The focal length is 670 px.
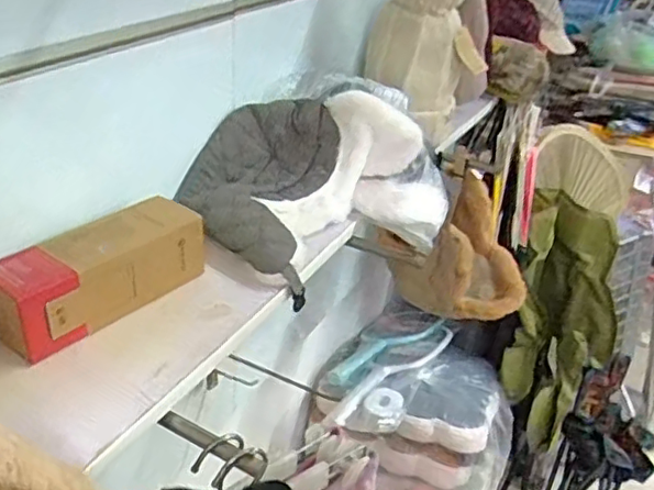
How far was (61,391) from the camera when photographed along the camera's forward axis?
57.9cm

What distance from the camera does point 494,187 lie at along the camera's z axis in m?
1.22

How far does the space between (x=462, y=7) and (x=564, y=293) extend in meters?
0.86

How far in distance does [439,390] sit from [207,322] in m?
1.00

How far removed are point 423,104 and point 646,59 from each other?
99.4 centimetres

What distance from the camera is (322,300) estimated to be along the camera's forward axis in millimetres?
1814

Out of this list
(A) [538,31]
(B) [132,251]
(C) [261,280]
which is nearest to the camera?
(B) [132,251]

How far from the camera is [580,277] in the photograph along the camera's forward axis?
1.67 meters

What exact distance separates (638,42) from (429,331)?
3.095ft

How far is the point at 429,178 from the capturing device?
3.014 ft

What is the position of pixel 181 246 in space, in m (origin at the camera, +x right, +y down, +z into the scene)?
(-0.158, 0.002, 0.718)

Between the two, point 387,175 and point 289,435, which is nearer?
point 387,175

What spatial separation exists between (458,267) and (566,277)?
0.58 metres

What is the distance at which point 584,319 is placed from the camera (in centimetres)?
174.5

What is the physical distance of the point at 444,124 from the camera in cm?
109.7

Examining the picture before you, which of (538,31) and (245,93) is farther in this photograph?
(538,31)

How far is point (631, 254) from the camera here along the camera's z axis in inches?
70.40

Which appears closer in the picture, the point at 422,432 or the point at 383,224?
the point at 383,224

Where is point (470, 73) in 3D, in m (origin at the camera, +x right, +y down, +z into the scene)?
(0.230, -0.276, 1.106)

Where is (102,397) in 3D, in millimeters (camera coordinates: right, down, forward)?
(-207, 140, 600)

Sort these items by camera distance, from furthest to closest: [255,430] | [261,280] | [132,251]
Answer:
[255,430] > [261,280] > [132,251]

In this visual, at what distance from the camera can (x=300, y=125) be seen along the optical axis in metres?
0.93

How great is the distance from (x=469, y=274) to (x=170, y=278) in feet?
2.12
